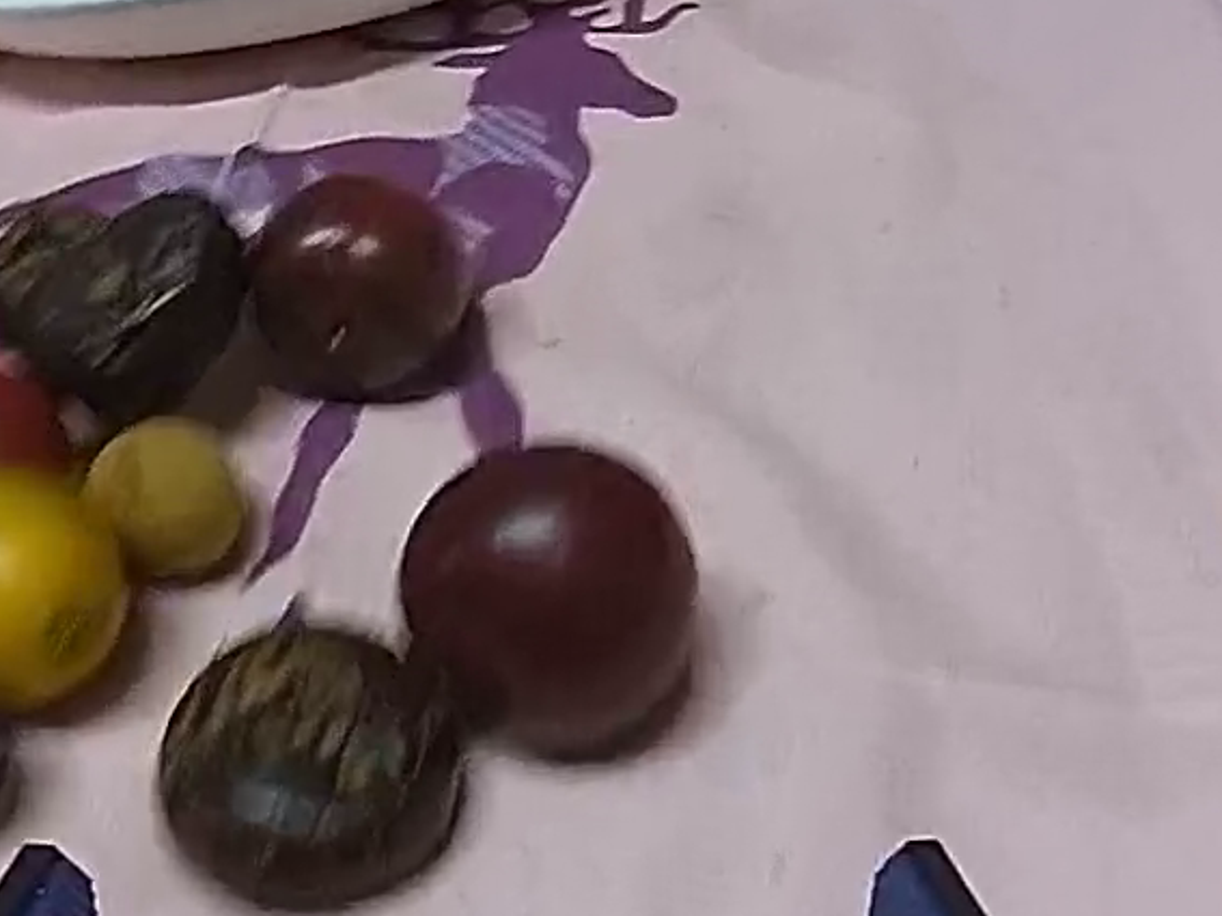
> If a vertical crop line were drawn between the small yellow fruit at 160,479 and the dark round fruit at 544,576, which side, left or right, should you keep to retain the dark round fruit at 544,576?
right
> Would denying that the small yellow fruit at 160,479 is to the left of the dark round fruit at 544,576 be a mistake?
yes
